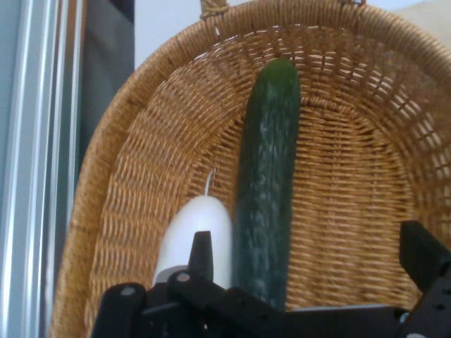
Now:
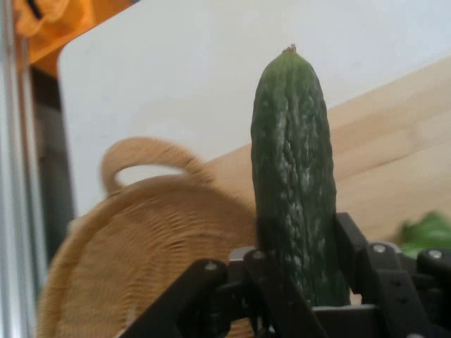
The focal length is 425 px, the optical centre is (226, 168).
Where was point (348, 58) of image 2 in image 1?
out of view
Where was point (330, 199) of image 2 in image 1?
moved
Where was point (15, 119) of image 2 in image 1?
out of view
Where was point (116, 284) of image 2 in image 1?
[178, 155]
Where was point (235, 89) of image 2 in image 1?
out of view
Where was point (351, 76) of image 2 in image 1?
out of view
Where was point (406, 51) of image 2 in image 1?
out of view
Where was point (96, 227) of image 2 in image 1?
[172, 65]
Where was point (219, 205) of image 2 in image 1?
[354, 60]
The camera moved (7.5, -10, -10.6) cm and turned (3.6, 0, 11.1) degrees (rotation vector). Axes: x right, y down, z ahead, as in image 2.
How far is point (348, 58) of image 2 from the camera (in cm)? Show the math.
Match in image 1: out of view, so can't triangulate
Depth: about 41.5 cm
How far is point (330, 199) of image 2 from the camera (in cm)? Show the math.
Match in image 1: it moved, so can't triangulate
Depth: about 17.1 cm
